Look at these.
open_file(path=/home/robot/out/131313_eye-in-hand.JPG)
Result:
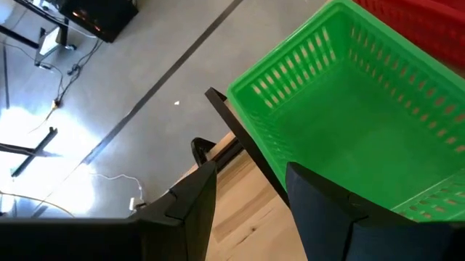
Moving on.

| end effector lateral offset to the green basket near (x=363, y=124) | 3.8 inches right |
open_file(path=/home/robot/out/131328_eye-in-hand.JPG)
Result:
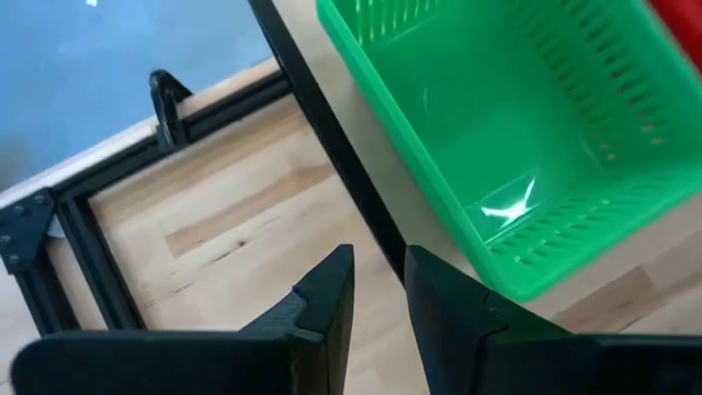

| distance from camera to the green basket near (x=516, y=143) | 7.9 inches |
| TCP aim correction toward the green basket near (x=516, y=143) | 3.2 inches right; 0.7 inches up |
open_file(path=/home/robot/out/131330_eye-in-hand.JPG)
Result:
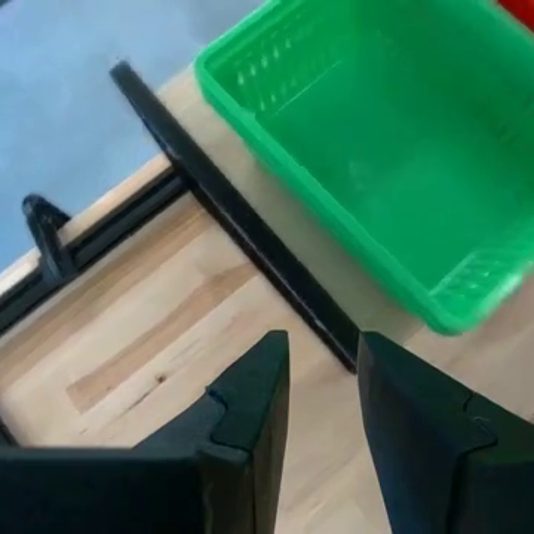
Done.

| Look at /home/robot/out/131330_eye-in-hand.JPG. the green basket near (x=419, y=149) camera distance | 10.0 inches |
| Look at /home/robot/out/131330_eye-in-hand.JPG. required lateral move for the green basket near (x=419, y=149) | right |
